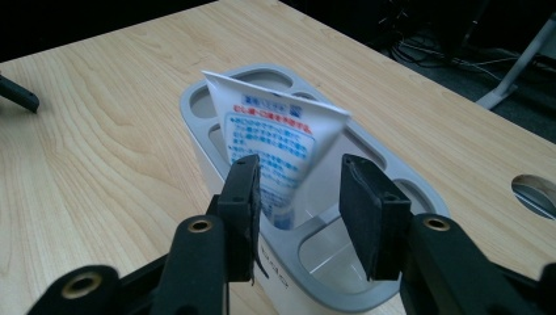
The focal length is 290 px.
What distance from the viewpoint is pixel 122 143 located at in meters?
0.29

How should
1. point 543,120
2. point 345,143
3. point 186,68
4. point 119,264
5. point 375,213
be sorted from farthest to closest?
point 543,120, point 186,68, point 119,264, point 345,143, point 375,213

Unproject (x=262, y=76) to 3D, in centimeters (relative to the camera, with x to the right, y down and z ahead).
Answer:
(-1.0, -5.3, 18.8)

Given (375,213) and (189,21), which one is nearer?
(375,213)

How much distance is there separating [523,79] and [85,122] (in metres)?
2.07

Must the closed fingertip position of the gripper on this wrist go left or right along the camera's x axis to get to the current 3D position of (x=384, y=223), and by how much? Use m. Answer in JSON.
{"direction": "right", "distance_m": 0.018}

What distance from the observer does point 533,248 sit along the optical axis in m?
0.23

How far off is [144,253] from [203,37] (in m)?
0.34

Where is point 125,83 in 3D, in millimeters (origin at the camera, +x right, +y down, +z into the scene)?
(-193, -93, 359)

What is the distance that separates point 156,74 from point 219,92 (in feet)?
0.99

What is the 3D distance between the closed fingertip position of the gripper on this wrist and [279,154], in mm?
11

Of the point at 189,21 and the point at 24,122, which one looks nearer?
the point at 24,122

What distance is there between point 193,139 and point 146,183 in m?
0.14

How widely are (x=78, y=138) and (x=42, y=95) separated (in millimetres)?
101

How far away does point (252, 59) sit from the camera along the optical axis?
0.40m

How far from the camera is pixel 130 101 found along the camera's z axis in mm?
336

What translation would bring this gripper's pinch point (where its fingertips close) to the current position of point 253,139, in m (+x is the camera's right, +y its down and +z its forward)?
(-0.019, -0.014, 0.004)

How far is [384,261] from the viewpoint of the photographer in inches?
2.94

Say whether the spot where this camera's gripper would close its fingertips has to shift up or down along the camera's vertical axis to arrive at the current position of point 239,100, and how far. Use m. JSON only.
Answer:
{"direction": "up", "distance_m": 0.029}

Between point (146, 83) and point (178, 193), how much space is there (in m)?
0.18

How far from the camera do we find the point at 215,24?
1.518 feet

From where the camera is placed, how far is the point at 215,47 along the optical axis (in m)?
0.42

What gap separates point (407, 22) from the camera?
71.67 inches

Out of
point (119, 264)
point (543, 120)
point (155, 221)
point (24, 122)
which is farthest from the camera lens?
point (543, 120)

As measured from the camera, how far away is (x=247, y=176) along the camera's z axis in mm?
85

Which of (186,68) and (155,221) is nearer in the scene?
(155,221)

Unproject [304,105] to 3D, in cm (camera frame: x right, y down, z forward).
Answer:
(1.0, -1.8, 10.2)
